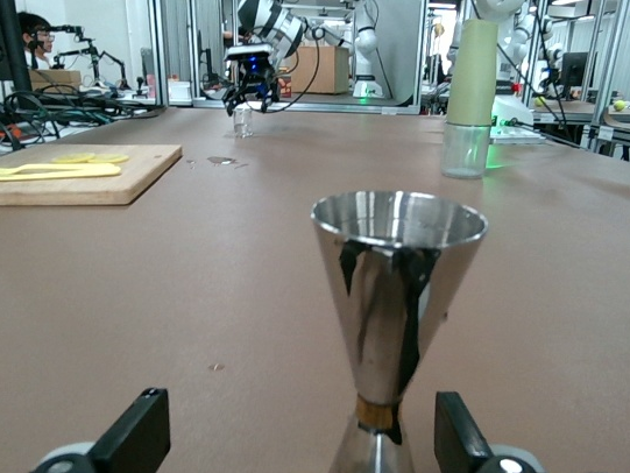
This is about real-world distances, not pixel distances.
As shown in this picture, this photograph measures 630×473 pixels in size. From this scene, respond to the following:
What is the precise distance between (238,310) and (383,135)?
96.8cm

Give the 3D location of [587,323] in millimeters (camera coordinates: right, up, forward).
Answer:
(181, -58, 291)

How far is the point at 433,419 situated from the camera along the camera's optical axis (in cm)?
20.8

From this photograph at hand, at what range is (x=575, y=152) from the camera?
1.002 meters

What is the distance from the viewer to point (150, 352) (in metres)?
0.256

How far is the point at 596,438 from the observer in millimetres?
197

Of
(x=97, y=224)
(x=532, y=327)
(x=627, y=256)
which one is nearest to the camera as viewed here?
(x=532, y=327)

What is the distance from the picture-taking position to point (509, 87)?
1108mm

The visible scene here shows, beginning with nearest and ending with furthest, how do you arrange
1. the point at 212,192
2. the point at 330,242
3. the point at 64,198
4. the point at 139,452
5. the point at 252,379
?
the point at 330,242
the point at 139,452
the point at 252,379
the point at 64,198
the point at 212,192

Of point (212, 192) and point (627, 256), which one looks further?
point (212, 192)

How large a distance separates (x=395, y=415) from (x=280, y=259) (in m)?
0.262

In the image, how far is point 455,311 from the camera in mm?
304

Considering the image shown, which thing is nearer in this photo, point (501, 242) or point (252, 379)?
point (252, 379)

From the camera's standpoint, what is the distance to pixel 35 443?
0.193 metres

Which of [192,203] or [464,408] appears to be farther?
[192,203]

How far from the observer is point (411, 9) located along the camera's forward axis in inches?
100.14

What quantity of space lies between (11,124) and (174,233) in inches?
26.11

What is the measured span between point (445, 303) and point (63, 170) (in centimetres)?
59.9

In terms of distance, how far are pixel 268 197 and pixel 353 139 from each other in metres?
0.580

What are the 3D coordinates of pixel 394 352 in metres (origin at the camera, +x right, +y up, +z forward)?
(0.019, -0.028, 0.109)

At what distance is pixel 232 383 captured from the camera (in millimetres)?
230

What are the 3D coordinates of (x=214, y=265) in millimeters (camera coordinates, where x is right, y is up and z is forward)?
(-81, -23, 372)

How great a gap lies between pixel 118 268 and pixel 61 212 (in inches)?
7.13
